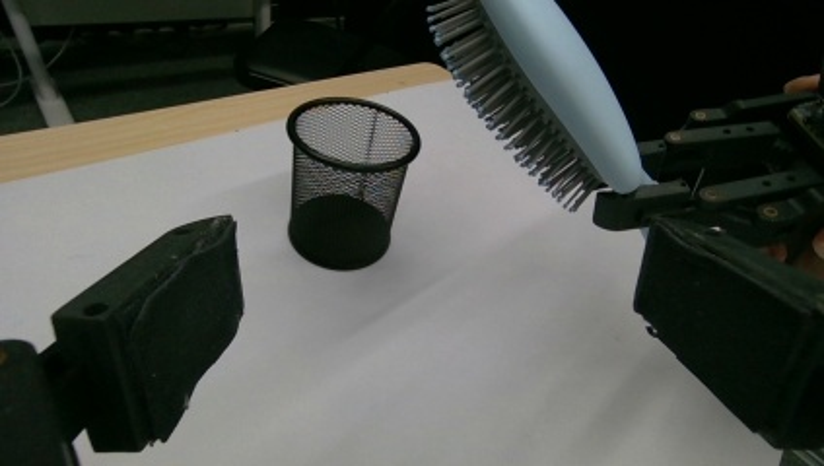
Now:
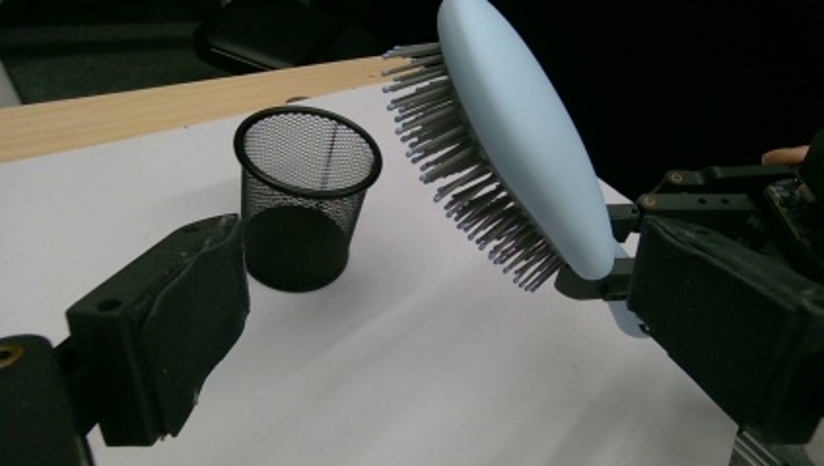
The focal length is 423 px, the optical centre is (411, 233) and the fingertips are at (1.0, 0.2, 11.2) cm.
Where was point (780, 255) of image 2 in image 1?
[809, 169]
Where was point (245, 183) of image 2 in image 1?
[298, 163]
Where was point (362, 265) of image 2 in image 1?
[404, 244]
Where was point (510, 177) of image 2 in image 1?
[548, 96]
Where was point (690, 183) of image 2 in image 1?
[714, 118]
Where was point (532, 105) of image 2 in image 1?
[561, 37]
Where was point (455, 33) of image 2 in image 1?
out of view
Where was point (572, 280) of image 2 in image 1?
[608, 207]
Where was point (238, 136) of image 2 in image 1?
[289, 122]
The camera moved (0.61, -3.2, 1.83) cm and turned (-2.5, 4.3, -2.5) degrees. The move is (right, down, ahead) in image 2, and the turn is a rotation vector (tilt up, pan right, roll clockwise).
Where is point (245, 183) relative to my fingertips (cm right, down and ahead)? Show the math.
In image 1: (298, 163)
Lens distortion: small
Without the rotation = (298, 163) rotated by (2.5, -4.3, 2.5) degrees = (266, 136)
Shift in y = 136 - 183 = -47 px
Pixels from centre = 136 - 233 = -97 px
Depth = (focal length * move down - pixels from centre * move ahead) / shift = (423 * (-3.2) - (-97) * 1.83) / (-47) = (-1353.6 - (-177.51)) / (-47) = -1176.09 / (-47) = 25.0 cm
Right of the camera = (x - centre x) * depth / focal length = (245 - 411) * 25.0 / 423 = -9.8 cm
Down from the camera = (y - centre y) * depth / focal length = (183 - 233) * 25.0 / 423 = -3.0 cm
Offset = (right, down, depth) - fingertips = (-9.8, -3.0, 25.0) - (1.0, 0.2, 11.2) = (-10.8, -3.2, 13.8) cm
Would closing now pinch that exact spot? no
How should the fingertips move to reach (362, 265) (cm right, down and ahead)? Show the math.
In image 1: (404, 244)
Lens distortion: small
Without the rotation = (404, 244) rotated by (2.5, -4.3, 2.5) degrees = (372, 225)
Shift in y = 225 - 265 = -40 px
Pixels from centre = 225 - 233 = -8 px
Depth = (focal length * move down - pixels from centre * move ahead) / shift = (423 * (-3.2) - (-8) * 1.83) / (-40) = (-1353.6 - (-14.64)) / (-40) = -1338.96 / (-40) = 33.5 cm
Right of the camera = (x - centre x) * depth / focal length = (362 - 411) * 33.5 / 423 = -3.9 cm
Down from the camera = (y - centre y) * depth / focal length = (265 - 233) * 33.5 / 423 = 2.5 cm
Offset = (right, down, depth) - fingertips = (-3.9, 2.5, 33.5) - (1.0, 0.2, 11.2) = (-4.9, 2.3, 22.3) cm
Would closing now pinch that exact spot? no
